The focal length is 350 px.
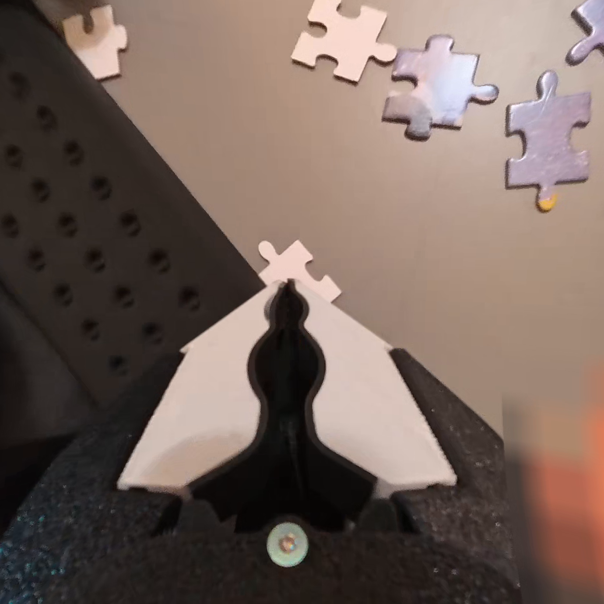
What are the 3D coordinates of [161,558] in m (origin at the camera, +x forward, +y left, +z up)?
(0.047, 0.020, -0.037)

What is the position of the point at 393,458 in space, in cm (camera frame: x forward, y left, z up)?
(6.7, -1.7, -3.1)

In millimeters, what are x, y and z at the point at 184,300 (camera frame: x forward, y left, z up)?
(151, 51, 0)

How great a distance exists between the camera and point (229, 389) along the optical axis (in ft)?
0.269

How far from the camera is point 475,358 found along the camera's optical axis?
0.481 ft

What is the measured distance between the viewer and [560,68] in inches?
5.50

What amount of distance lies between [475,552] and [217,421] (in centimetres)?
5.1

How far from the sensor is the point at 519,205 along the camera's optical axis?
0.469 feet

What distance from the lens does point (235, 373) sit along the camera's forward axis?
8.6cm

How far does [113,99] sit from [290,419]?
174mm

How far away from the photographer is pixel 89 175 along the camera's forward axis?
157mm

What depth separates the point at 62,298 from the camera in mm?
160

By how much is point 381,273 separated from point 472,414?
8.5cm

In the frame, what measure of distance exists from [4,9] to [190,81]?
9.4 centimetres

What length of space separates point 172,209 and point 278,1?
0.100m

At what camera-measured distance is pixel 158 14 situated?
17.0 cm

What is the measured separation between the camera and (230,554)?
0.158ft
